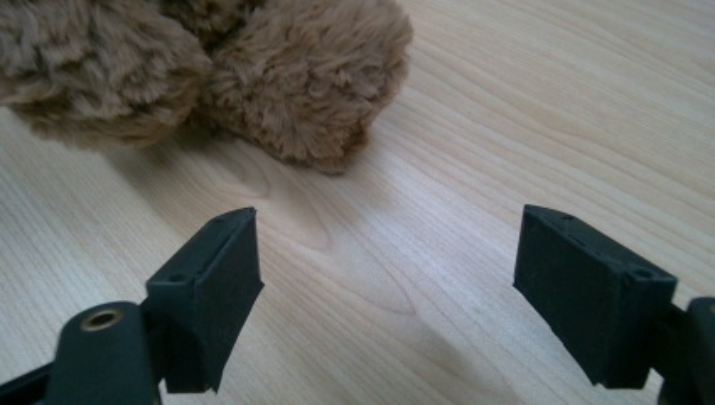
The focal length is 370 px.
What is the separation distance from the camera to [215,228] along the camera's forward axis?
84mm

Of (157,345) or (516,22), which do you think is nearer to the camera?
(157,345)

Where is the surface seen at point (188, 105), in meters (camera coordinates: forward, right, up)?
(0.130, -0.060, 0.035)

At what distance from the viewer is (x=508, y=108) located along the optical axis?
0.192 meters

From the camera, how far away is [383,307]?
0.435ft

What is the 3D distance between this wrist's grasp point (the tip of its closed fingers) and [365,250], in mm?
35

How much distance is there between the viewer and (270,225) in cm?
15.0

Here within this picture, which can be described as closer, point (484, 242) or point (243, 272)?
point (243, 272)

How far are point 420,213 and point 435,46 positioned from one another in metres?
0.121

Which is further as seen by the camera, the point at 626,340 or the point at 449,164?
the point at 449,164

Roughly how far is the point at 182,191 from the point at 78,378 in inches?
4.72

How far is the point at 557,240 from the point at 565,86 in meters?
0.160

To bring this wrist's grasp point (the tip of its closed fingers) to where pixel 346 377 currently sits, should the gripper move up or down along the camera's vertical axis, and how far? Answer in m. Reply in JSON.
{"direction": "down", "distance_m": 0.051}

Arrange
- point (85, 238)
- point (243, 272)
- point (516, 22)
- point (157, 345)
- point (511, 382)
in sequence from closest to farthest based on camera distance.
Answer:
point (157, 345), point (243, 272), point (511, 382), point (85, 238), point (516, 22)

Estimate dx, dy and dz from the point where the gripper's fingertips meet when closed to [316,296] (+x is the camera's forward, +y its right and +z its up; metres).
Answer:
(0.022, -0.024, -0.028)

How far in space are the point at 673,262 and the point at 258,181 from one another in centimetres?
17.4

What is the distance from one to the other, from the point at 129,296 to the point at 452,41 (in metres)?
0.215

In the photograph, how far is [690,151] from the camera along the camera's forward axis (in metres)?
0.179

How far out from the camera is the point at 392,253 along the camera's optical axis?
0.474ft

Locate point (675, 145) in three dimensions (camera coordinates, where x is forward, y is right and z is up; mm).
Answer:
(181, 158, 28)

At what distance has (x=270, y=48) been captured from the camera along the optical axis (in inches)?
5.49

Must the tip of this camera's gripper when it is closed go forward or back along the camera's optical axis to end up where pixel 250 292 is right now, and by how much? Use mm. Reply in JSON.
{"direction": "back", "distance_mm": 23}

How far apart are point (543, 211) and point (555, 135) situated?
0.367 ft

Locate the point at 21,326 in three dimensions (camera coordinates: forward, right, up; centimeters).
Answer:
(12.6, -11.6, -4.3)

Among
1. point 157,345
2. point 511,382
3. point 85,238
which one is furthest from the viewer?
point 85,238

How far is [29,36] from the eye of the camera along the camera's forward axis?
3.85 inches

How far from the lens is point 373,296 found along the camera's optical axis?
135 mm
